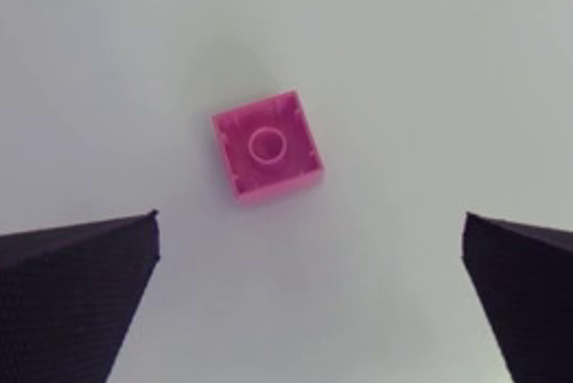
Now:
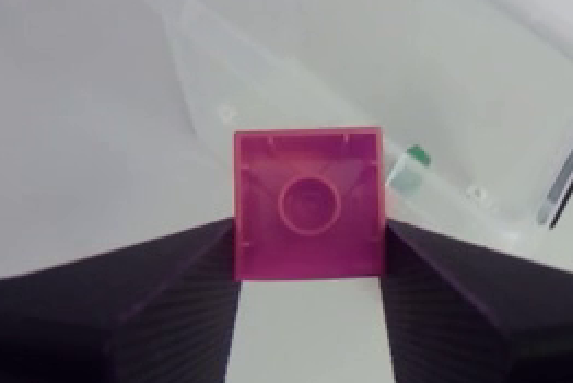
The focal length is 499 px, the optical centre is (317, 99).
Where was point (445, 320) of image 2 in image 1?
on the gripper
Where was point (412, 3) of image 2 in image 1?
out of view
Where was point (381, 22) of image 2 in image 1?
out of view
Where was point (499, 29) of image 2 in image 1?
out of view
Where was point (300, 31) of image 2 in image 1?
out of view
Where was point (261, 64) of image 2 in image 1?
out of view
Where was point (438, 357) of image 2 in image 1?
on the gripper
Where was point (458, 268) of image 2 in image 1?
on the gripper
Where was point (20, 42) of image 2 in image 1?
out of view
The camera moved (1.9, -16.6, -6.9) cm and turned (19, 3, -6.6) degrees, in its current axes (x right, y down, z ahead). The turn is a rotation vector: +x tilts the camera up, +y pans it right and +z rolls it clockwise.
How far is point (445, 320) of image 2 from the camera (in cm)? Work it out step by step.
In image 1: it moves with the camera, so can't triangulate
Depth ≈ 6.0 cm
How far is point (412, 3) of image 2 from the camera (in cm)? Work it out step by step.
In image 1: out of view, so can't triangulate
Depth ≈ 38.4 cm
